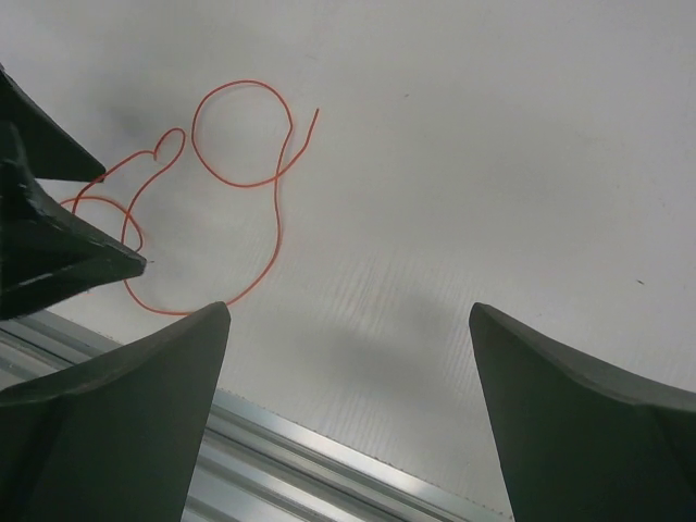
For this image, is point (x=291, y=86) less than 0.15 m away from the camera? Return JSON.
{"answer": false}
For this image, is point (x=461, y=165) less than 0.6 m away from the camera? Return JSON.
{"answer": true}
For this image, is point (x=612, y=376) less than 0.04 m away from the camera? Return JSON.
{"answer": false}
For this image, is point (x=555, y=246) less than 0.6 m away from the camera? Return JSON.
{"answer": true}
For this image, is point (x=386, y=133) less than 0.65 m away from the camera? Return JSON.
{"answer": true}
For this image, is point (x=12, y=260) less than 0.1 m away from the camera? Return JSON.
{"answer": false}
